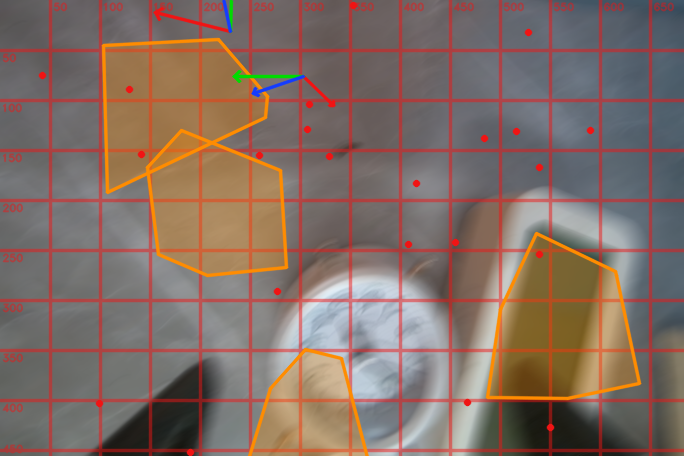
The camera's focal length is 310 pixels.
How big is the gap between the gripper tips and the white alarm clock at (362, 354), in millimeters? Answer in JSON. {"answer_mm": 56}
